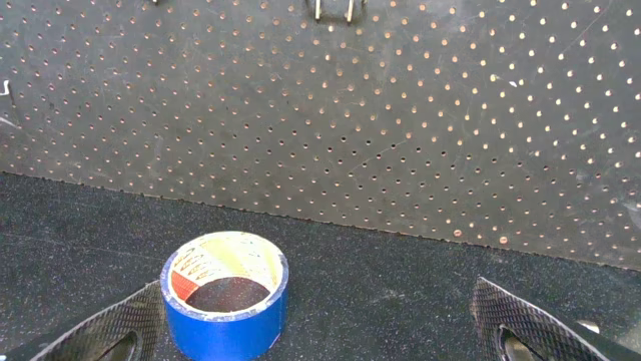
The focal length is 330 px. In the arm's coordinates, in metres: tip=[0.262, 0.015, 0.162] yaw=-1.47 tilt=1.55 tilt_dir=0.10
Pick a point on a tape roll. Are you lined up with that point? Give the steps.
Tape roll: at (225, 294)
Where the gripper would land if lowered straight down: below the image
Error right in the image ≈ -0.068 m
Error up in the image ≈ 0.126 m
Image right, in the arm's axes = (cos(yaw), sin(yaw)) = (cos(-1.47), sin(-1.47)) = (0.101, -0.995)
Image up, in the arm's axes = (-sin(yaw), cos(yaw)) = (0.995, 0.101)
Move = error right × image right + error up × image up = -0.068 × (0.101, -0.995) + 0.126 × (0.995, 0.101) = (0.119, 0.080) m
Goal = tip + move = (0.262, 0.015) + (0.119, 0.080) = (0.381, 0.095) m
Length of the move = √(0.119² + 0.080²) = 0.143 m
Lined up (within 0.02 m)? 0.143 ≥ 0.02, so no
